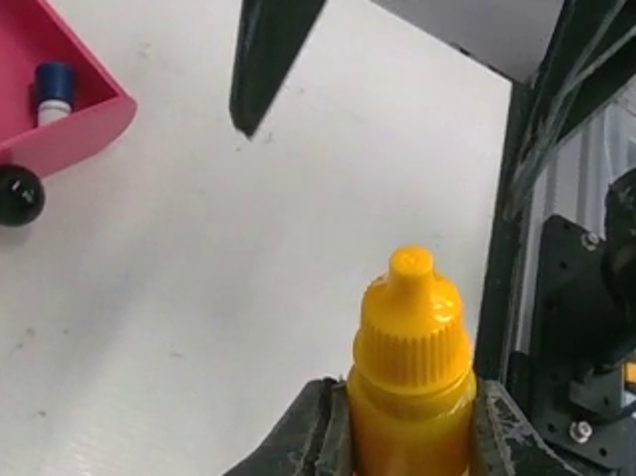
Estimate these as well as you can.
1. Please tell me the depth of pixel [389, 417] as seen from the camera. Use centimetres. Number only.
13.1
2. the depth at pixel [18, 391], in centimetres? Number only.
40.9
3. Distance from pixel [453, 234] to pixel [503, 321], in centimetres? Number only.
7.1
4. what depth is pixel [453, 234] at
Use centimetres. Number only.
59.5
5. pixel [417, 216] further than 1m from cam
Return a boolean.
false
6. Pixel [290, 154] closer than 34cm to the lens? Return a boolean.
false
